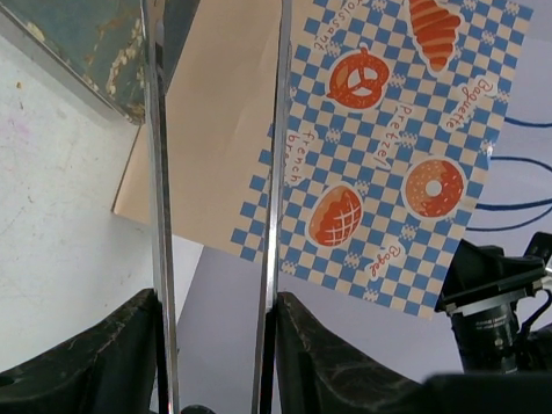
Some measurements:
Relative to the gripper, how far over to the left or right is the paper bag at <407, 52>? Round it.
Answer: right 15 cm
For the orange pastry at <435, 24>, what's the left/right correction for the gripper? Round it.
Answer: right 17 cm
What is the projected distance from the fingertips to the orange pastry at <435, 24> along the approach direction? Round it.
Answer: about 30 cm
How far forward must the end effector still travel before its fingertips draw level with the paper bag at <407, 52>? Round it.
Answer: about 28 cm
